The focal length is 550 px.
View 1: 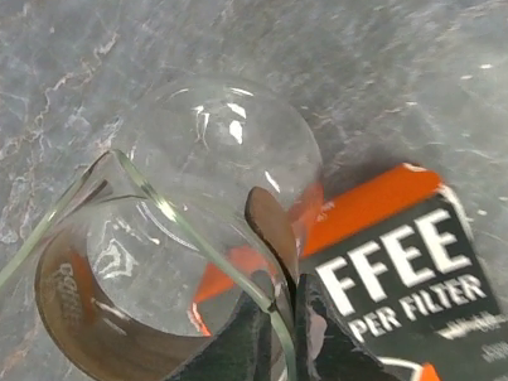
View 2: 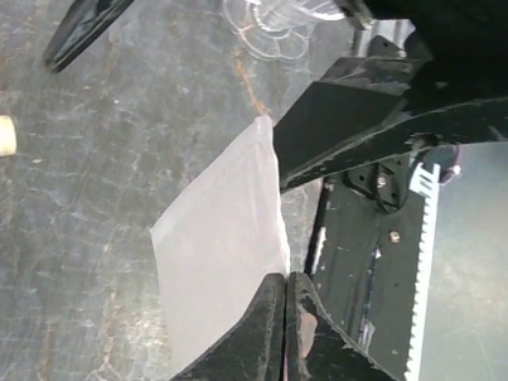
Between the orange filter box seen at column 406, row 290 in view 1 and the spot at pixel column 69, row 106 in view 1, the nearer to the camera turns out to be the orange filter box seen at column 406, row 290 in view 1.
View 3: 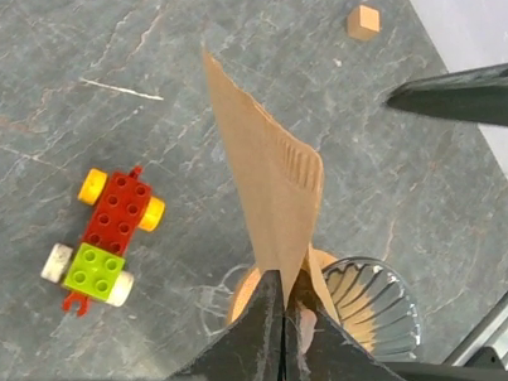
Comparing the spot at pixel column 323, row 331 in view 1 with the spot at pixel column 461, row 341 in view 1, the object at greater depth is the spot at pixel column 461, row 341 in view 1.
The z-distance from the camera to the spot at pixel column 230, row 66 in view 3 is 52 centimetres.
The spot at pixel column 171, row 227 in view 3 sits 46 centimetres from the camera.
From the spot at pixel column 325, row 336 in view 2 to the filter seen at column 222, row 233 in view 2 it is 7 centimetres.
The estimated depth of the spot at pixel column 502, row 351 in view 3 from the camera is 59 centimetres.
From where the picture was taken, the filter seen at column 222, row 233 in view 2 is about 16 centimetres away.
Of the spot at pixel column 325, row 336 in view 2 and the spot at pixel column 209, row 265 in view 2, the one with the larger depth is the spot at pixel column 209, row 265 in view 2.
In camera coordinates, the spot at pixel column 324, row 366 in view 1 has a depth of 8 centimetres.
